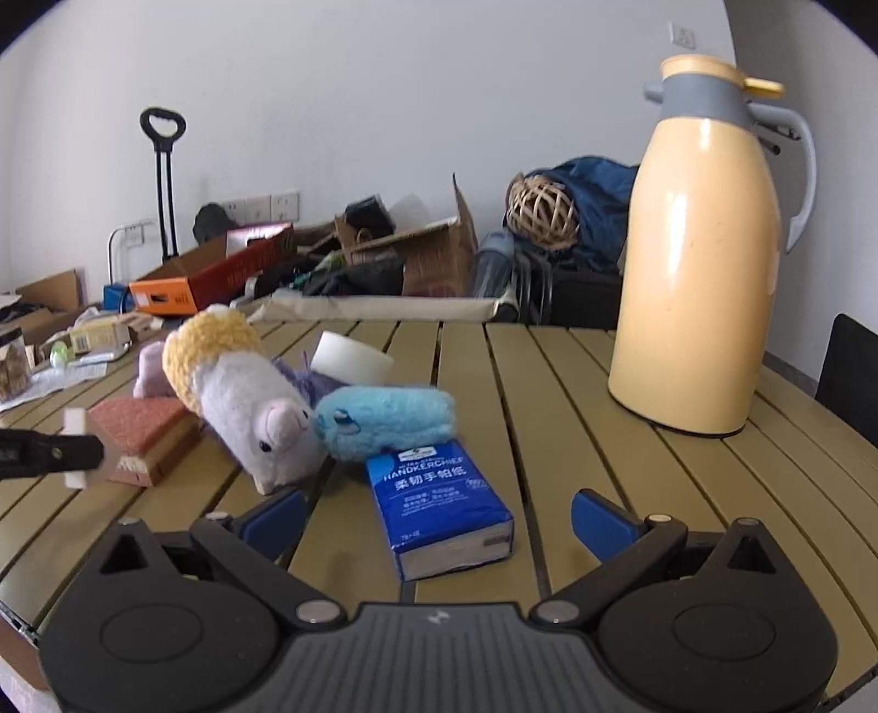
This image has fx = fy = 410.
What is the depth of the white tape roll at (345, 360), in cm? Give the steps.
Real size ≈ 5.8 cm
Edge pixels: (317, 349), (387, 376)
Size in pixels = sqrt((387 - 317)^2 + (376 - 349)^2) = 75 px
Depth = focal length * real size / size in pixels = 410 * 5.8 / 75 = 31.7 cm
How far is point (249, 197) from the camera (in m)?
1.004
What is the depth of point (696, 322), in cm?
25.3
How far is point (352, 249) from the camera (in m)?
0.681
